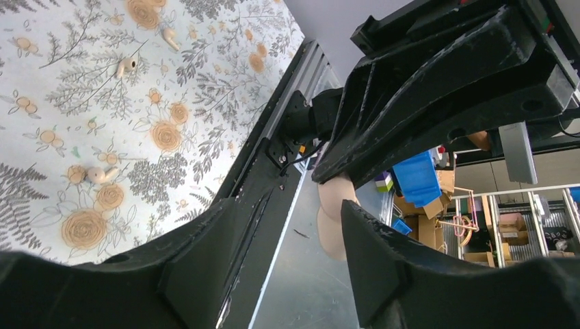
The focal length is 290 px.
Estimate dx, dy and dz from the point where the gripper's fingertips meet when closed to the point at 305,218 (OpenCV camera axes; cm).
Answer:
(3.1, 8.4, 45.1)

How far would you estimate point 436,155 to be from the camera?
1.01 meters

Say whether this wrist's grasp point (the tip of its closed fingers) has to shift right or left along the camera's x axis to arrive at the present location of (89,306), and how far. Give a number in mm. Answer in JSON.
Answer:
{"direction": "left", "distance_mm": 30}

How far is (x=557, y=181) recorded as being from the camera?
361.0 centimetres

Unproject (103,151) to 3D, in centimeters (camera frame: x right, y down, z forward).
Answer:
(-21.0, -1.8, 32.6)

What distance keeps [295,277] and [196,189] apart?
256 mm

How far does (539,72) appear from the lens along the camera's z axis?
120 mm

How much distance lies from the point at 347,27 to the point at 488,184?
410.8cm

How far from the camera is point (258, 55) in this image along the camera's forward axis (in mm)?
580

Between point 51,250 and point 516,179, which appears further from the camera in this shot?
point 516,179

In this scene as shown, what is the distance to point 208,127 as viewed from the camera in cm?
44.9

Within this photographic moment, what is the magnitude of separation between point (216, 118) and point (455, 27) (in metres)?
0.39

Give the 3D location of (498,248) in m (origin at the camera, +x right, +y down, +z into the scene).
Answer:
(2.487, 0.966, 3.485)

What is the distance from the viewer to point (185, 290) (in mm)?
77

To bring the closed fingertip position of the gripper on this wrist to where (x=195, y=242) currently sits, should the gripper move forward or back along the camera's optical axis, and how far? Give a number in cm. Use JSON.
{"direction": "back", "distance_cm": 6.1}

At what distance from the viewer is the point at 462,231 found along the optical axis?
12.120 ft

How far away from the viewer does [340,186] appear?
173mm

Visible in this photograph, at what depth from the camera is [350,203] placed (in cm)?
13.4

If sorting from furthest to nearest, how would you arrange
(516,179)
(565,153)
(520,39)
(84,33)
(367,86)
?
(565,153), (516,179), (84,33), (367,86), (520,39)

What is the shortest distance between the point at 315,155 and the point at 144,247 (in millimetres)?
595

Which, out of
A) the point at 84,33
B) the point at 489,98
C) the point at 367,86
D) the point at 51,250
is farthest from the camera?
the point at 84,33

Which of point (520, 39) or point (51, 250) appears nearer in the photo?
point (520, 39)

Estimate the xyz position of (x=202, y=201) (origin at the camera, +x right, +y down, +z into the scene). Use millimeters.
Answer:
(-127, 47, 417)

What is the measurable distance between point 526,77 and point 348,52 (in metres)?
0.72

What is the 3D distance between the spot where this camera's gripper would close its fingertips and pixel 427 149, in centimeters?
8.3

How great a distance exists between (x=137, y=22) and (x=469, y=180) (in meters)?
4.60

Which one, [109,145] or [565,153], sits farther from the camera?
[565,153]
